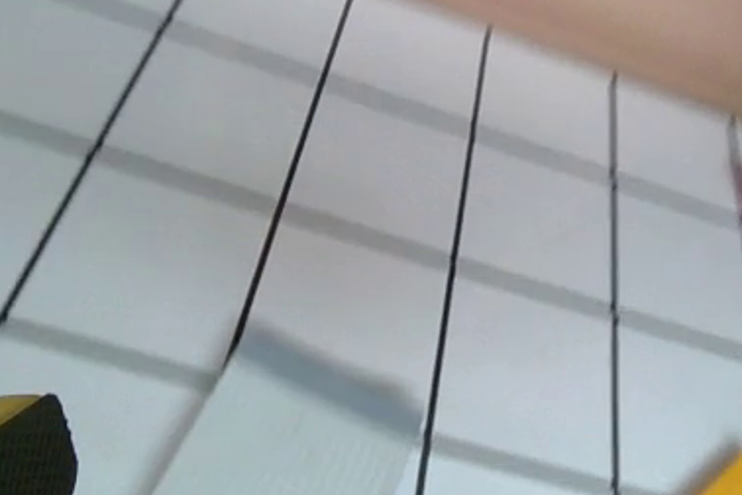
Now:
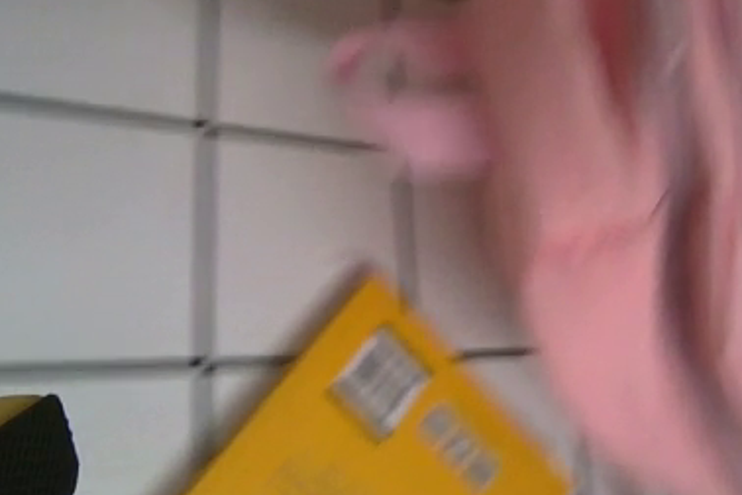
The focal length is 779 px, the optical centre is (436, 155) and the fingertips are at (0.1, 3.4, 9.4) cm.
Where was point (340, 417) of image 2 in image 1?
out of view
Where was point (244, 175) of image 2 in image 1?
[640, 353]
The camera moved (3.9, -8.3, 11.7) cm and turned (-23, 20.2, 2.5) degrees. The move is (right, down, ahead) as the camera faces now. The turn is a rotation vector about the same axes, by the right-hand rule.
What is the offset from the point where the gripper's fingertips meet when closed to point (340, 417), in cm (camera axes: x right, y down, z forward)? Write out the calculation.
In image 1: out of view, so can't triangulate
Depth by eye ≈ 32.0 cm
Right of the camera = (x - centre x) × depth / focal length = (340 - 436) × 32.0 / 779 = -3.9 cm
Down from the camera = (y - centre y) × depth / focal length = (417 - 155) × 32.0 / 779 = 10.8 cm
From the fingertips = (right, down, depth) - fingertips = (-3.9, 10.8, 32.0) - (0.1, 3.4, 9.4) = (-4.0, 7.4, 22.6) cm
Between the fingers? no
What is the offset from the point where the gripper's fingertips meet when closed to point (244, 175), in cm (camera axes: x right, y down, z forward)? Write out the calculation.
In image 1: (640, 353)
Lens distortion: small
Without the rotation = (640, 353) rotated by (23, -20.2, -2.5) degrees = (357, 28)
Disparity in y = 28 - 175 = -147 px
Pixels from centre = 28 - 155 = -127 px
Depth = (focal length × move down - pixels from centre × move ahead) / disparity = (779 × (-8.3) - (-127) × 11.7) / (-147) = (-6465.7 - (-1485.9)) / (-147) = -4979.8 / (-147) = 33.9 cm
Right of the camera = (x - centre x) × depth / focal length = (244 - 436) × 33.9 / 779 = -8.4 cm
Down from the camera = (y - centre y) × depth / focal length = (175 - 155) × 33.9 / 779 = 0.9 cm
From the fingertips = (right, down, depth) - fingertips = (-8.4, 0.9, 33.9) - (0.1, 3.4, 9.4) = (-8.5, -2.5, 24.5) cm
Between the fingers? no
